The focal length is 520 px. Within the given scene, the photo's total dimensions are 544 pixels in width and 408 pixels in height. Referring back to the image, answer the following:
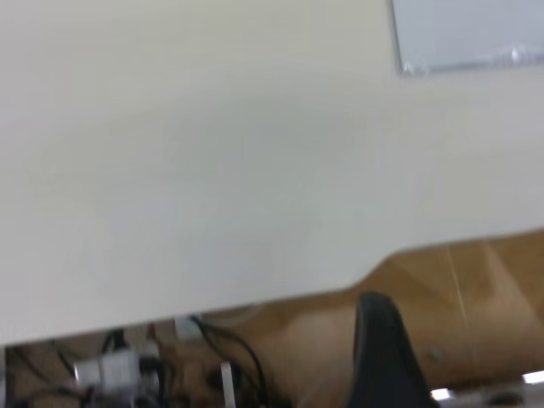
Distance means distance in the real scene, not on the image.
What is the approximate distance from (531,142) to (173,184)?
12.77 inches

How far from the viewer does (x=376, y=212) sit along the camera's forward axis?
0.463 metres

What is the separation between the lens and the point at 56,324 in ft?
1.469

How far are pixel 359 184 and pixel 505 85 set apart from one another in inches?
6.46

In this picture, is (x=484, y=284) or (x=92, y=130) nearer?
(x=92, y=130)

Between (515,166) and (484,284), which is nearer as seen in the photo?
(515,166)

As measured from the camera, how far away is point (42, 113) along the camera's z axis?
0.485 metres

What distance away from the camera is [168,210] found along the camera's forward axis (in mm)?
466

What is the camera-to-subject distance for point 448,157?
472 mm

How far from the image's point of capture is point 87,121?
48.3cm

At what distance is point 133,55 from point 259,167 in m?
0.162

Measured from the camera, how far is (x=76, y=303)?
1.479 feet

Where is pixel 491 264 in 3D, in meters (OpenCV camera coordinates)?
(0.554, 0.142, 1.360)

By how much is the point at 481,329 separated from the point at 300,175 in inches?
41.57

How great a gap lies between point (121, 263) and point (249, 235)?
0.114 m

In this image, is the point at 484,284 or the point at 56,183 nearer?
the point at 56,183

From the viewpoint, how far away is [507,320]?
4.402 feet

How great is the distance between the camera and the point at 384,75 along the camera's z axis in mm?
487

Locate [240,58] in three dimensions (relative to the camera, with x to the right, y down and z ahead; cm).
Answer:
(-3.6, -14.4, 49.3)

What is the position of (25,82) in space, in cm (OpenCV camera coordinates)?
(-23.5, -11.9, 49.1)

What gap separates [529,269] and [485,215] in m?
1.001
